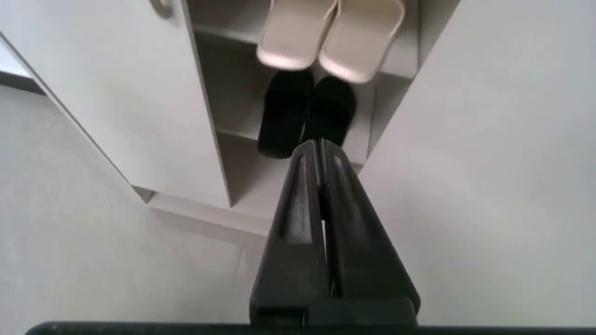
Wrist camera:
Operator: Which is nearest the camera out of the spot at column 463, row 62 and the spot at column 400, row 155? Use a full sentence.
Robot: When the spot at column 463, row 62 and the spot at column 400, row 155 are compared by distance to the camera, the closer is the spot at column 463, row 62.
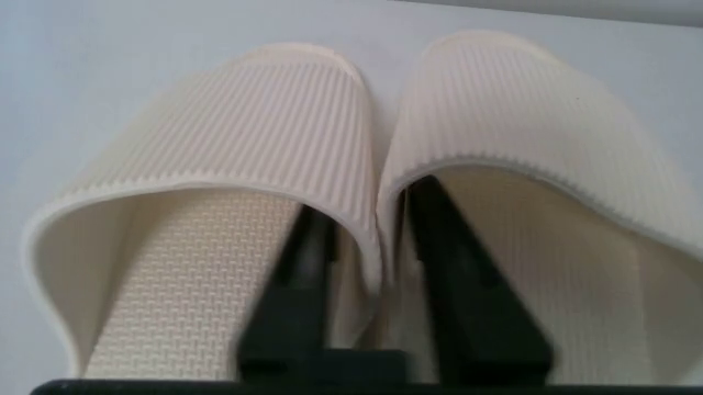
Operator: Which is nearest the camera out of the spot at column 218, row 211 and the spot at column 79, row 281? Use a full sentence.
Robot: When the spot at column 218, row 211 and the spot at column 79, row 281 are compared by distance to the camera, the closer is the spot at column 79, row 281.
